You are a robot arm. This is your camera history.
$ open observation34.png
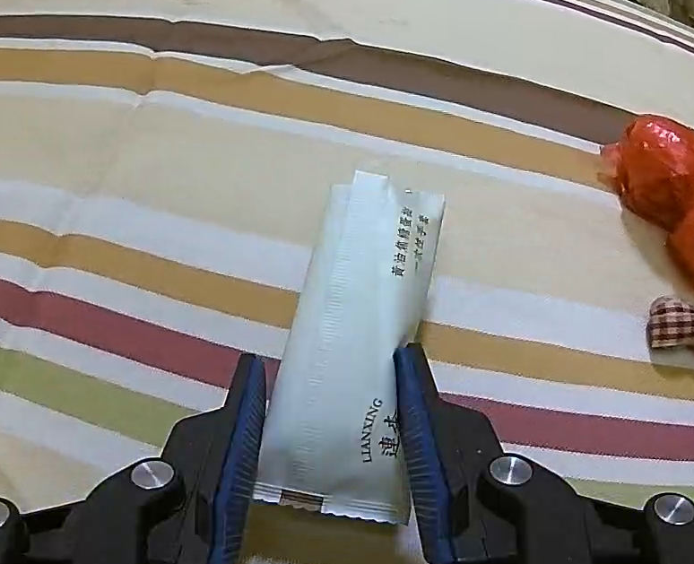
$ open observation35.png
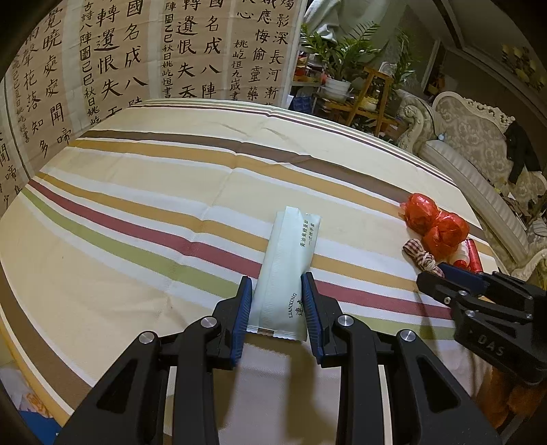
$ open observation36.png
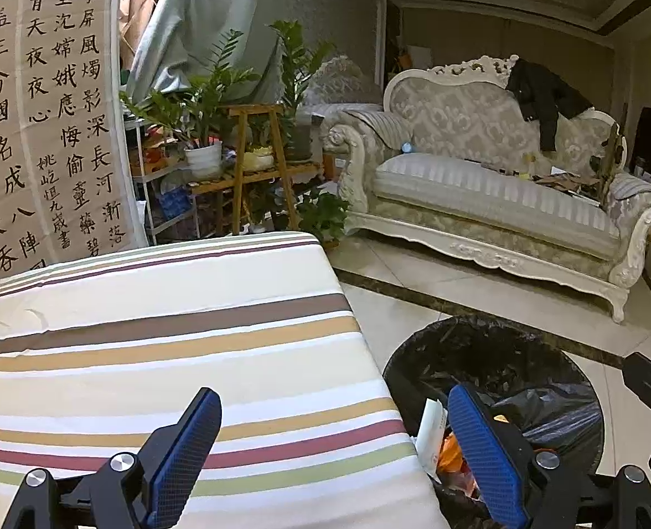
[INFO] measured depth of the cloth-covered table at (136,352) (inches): 11
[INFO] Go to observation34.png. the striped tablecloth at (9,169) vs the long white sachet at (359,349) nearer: long white sachet
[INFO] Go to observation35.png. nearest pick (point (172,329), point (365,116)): point (172,329)
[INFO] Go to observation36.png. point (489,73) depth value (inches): 70
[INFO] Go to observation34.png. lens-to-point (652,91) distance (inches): 10
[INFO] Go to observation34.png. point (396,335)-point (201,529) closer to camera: point (201,529)
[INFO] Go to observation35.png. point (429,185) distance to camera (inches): 11
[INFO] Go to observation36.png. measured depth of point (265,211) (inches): 60
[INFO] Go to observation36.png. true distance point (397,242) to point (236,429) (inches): 69
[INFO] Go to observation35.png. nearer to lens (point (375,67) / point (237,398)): point (237,398)
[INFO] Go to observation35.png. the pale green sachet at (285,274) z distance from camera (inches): 5
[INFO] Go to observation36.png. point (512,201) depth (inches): 52
